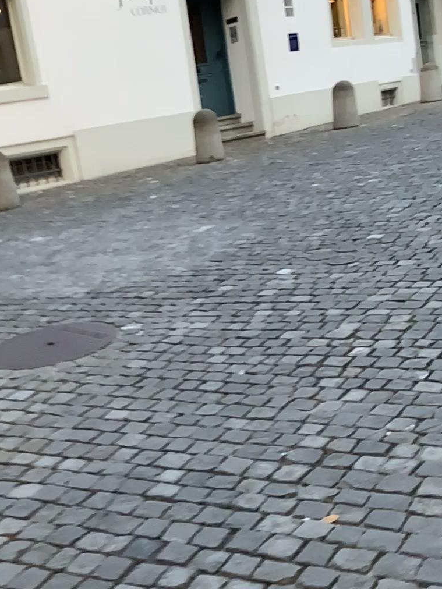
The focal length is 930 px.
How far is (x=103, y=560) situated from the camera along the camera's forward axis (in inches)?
105

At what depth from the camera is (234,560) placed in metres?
2.55

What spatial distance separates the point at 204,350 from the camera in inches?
172

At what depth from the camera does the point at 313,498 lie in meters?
2.82

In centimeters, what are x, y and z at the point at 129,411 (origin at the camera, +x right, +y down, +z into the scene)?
(-37, 48, 378)

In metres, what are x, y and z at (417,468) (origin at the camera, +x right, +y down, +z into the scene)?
(0.60, 0.54, 2.91)

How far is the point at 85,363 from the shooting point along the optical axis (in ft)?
14.7

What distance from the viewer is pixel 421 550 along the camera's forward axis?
96.6 inches

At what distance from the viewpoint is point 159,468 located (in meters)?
3.22

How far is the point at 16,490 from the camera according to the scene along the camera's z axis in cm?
325

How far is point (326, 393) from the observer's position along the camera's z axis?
3.60 m
